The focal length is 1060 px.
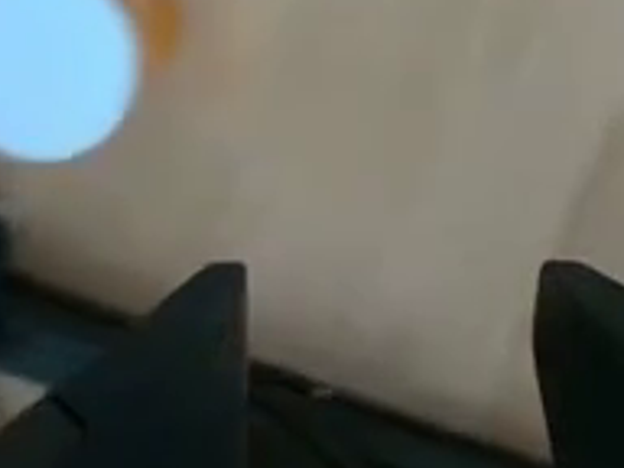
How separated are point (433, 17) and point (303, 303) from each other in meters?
0.093

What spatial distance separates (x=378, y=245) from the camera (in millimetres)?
310

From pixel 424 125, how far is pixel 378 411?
88 mm

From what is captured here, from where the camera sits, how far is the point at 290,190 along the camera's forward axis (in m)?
0.306

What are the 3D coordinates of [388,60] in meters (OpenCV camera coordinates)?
(0.021, -0.049, 0.293)

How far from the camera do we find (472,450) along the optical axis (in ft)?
1.051

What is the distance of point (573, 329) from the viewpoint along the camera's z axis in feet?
0.303

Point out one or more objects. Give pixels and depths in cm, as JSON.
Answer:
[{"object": "lone orange bottle", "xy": [43, 63], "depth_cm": 22.9}]

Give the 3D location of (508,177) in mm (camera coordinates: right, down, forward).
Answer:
(56, -17, 302)

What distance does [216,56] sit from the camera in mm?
295

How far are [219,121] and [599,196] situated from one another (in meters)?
0.111

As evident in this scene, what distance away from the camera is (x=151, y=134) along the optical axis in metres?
0.303

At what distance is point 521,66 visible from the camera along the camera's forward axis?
292 mm

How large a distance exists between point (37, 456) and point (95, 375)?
0.012 meters

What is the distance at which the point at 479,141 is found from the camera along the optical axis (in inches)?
11.78
